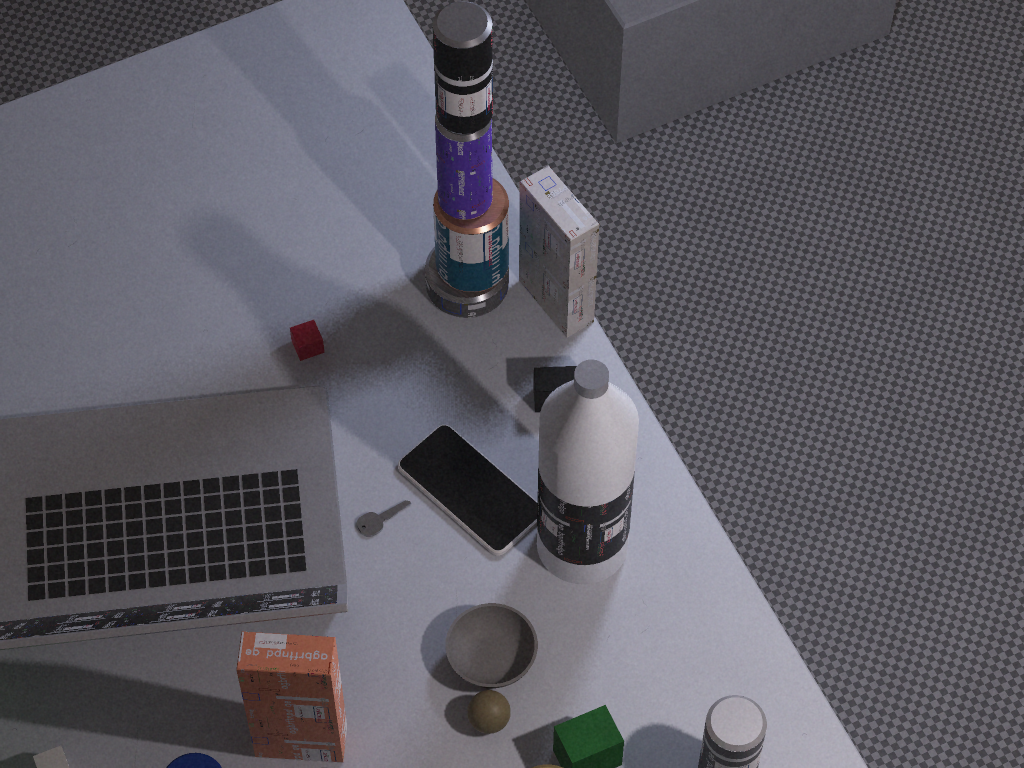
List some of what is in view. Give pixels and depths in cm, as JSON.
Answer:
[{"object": "bottle", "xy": [586, 476], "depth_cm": 222.2}, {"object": "box", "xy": [558, 251], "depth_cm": 244.1}]

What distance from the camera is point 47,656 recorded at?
236.2 cm

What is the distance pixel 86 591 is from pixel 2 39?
1.468 meters

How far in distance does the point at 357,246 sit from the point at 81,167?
1.019ft

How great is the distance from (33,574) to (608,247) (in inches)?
49.70

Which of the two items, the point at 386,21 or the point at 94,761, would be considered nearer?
the point at 94,761

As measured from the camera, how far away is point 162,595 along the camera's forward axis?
2381 mm

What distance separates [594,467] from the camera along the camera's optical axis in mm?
2209

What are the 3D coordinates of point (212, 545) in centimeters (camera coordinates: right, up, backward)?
(-28.6, -15.4, -240.9)

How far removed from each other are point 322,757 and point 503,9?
5.366 ft

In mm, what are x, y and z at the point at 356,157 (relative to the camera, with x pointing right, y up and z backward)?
(-164, 239, -2663)

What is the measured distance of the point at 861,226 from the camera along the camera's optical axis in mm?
3466

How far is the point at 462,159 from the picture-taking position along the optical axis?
2.356m

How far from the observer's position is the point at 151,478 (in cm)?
244.7

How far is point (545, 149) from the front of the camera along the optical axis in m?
3.534

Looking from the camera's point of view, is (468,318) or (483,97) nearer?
(483,97)

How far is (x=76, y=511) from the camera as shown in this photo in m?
2.427
